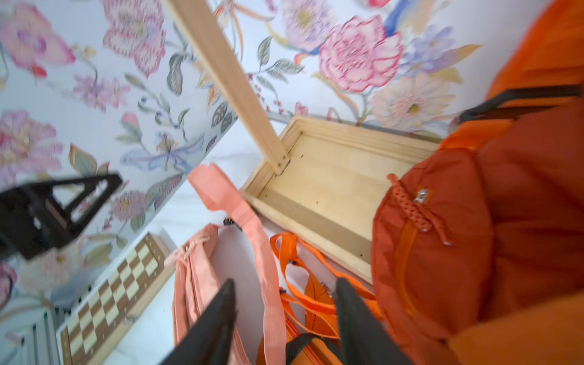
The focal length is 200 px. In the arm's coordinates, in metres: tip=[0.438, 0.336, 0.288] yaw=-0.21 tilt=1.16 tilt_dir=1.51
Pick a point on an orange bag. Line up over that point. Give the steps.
Orange bag: at (473, 220)
Where the gripper would land: (345, 330)
Offset right in the picture ~ 0.167 m
Offset up in the picture ~ 0.088 m
Picture right, in the arm's axes = (cos(yaw), sin(yaw)) = (cos(-0.21), sin(-0.21)) = (0.978, -0.208)
Picture up, in the arm's axes = (-sin(yaw), cos(yaw)) = (0.208, 0.978)
Move = offset right * picture right + offset up * picture up = 0.167 * (0.978, -0.208) + 0.088 * (0.208, 0.978) = (0.182, 0.051) m
Goal = tip + move = (0.438, 0.336) + (0.182, 0.051) = (0.620, 0.387) m
Distance to move = sqrt(0.182**2 + 0.051**2) = 0.189 m
Lined up before the move (within 0.02 m)? 0.189 >= 0.02, so no
